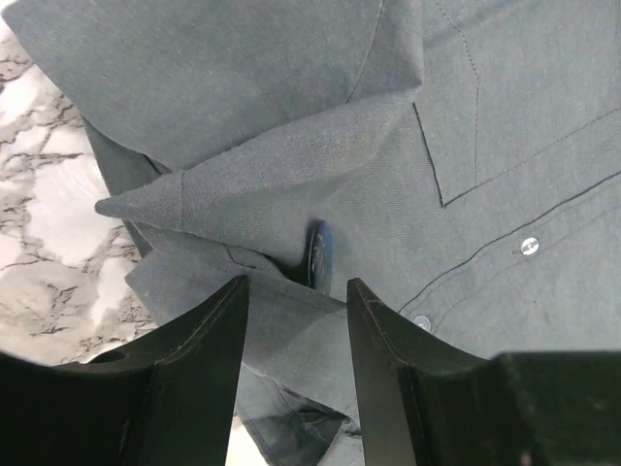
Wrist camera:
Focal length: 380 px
If objects are stored in an array ordered by image column, with index 0 at the left, which gets index 0: the chest pocket at (525, 87) or the brooch at (318, 254)?
The brooch.
Suppose the image is rotated 180 degrees. Which of the brooch at (318, 254) or the chest pocket at (525, 87) would end up nearer the top edge?
The brooch.
Which direction, left or right as seen in the image, should the brooch at (318, 254) be nudged to get it closer to the chest pocket at (525, 87)?
Right.
If the photo were rotated 90 degrees clockwise, which would be further right: the brooch at (318, 254) or the chest pocket at (525, 87)?
The chest pocket.
